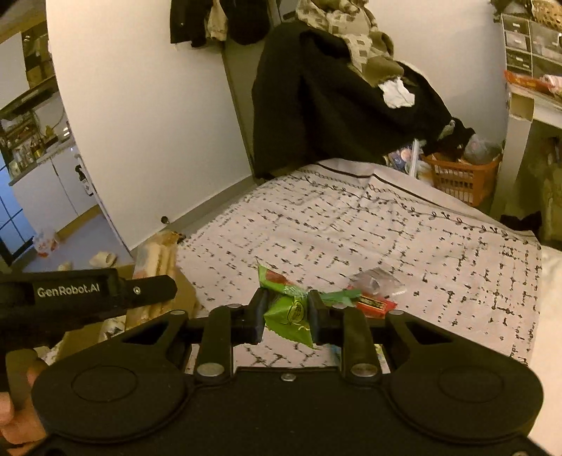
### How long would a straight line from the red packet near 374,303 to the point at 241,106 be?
146.4cm

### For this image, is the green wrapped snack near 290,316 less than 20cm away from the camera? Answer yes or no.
yes

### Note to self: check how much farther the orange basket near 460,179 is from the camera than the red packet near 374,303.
10.6cm

